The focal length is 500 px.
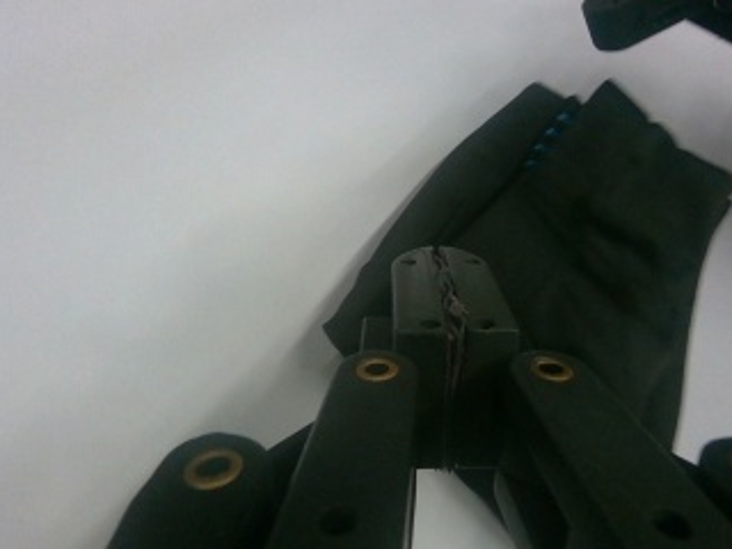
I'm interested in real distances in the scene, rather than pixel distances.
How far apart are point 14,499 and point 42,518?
10mm

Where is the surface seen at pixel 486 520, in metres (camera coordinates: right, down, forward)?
(0.041, 0.083, 0.165)

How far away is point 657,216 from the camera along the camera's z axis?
0.236 meters

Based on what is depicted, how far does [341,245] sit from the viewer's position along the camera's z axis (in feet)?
0.689

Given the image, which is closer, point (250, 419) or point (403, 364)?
point (403, 364)

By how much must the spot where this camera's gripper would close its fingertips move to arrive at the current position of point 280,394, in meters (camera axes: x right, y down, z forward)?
(-0.045, 0.035, 0.064)

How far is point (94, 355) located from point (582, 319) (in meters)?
0.186

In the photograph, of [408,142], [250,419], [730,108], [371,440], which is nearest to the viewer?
[371,440]

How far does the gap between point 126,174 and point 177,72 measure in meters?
0.069

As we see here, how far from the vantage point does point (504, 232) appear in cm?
22.1

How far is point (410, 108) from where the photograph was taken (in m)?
0.263

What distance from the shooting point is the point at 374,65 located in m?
0.277

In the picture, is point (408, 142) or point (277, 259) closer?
point (277, 259)

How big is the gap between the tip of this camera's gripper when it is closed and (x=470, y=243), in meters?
0.110

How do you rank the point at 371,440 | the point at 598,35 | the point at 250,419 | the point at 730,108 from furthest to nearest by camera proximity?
the point at 730,108
the point at 598,35
the point at 250,419
the point at 371,440

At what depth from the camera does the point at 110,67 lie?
0.246 m

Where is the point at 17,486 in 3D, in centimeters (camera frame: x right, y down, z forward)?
(-10.4, 6.3, 15.3)

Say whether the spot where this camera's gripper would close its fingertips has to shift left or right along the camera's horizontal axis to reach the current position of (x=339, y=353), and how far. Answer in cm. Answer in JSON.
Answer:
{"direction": "left", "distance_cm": 2.5}

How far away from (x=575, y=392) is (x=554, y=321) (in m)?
0.140

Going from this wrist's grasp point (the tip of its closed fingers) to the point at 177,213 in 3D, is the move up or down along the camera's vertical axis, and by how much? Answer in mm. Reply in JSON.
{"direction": "up", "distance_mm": 33}

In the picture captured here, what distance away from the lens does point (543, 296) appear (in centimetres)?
20.5

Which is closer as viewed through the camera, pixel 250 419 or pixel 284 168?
pixel 250 419

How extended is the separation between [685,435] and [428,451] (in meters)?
0.160

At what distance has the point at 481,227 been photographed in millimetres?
221

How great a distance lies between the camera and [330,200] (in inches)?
8.83

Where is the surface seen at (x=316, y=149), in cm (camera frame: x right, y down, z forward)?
(-2.3, -6.0, 23.9)

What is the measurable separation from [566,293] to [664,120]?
16.3cm
